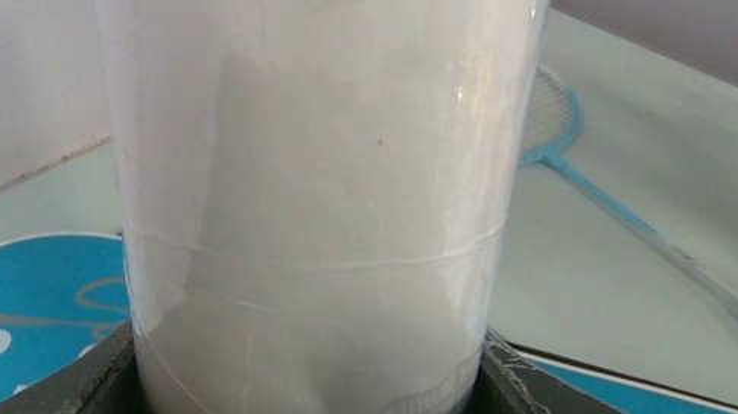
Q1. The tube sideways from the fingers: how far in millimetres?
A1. 3 to the right

